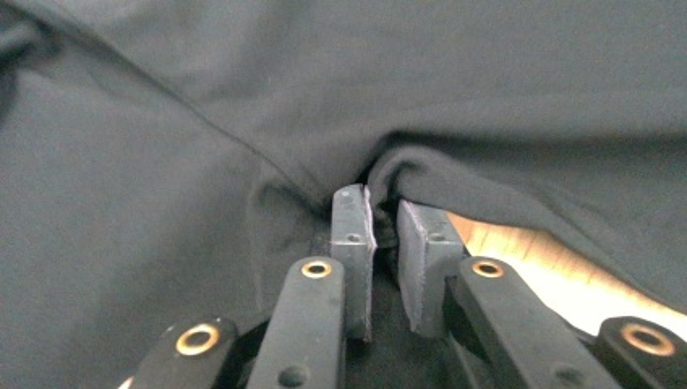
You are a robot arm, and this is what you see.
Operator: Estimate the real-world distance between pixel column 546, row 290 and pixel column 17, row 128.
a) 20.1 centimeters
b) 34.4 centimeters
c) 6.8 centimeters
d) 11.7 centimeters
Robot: a
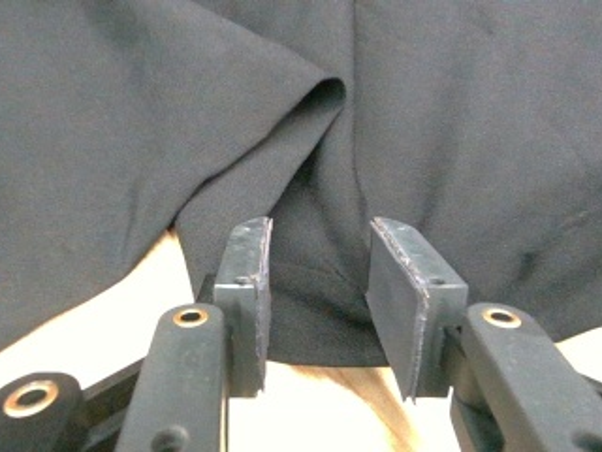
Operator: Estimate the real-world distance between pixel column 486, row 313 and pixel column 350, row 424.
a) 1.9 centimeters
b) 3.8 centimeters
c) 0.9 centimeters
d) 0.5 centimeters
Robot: b
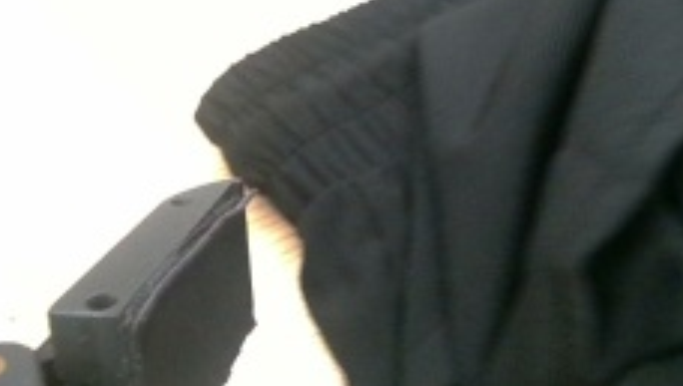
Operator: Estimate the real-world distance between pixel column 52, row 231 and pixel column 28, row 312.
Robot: 2.2 centimeters
